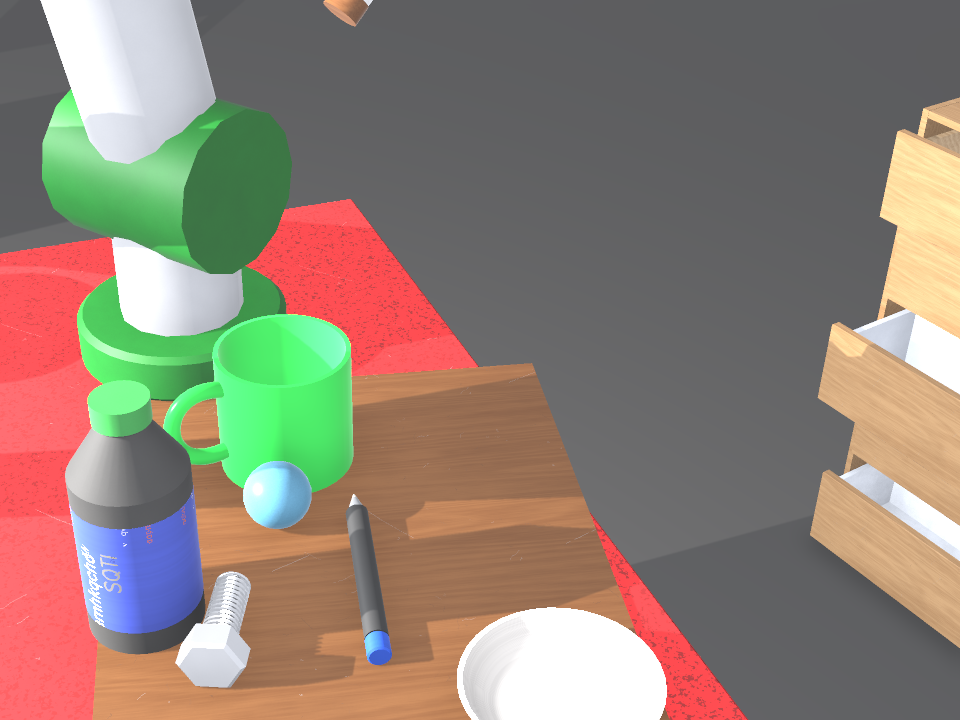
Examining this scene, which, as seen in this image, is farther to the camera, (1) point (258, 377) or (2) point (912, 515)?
(2) point (912, 515)

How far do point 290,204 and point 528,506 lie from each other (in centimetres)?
206.9

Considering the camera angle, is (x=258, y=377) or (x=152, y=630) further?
(x=258, y=377)

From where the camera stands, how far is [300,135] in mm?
3119

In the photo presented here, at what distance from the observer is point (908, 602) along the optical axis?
1.855m

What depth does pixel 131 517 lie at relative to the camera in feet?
2.237

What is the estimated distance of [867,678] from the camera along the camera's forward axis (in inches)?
69.49

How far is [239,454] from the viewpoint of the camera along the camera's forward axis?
83.8 cm

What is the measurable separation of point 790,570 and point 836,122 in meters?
1.643

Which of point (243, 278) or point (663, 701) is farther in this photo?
point (243, 278)

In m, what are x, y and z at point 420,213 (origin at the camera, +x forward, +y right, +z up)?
(2.815, -0.121, 0.297)

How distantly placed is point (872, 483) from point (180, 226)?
54.99 inches

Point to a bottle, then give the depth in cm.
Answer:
[135, 525], 68.5 cm

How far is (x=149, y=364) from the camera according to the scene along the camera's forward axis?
2.975ft

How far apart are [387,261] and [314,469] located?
300 mm

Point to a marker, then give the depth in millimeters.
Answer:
[368, 584], 762 millimeters

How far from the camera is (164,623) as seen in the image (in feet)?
2.378

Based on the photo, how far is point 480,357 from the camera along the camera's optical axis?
2369mm

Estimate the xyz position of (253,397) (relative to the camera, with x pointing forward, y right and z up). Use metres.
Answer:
(0.808, -0.132, -0.022)
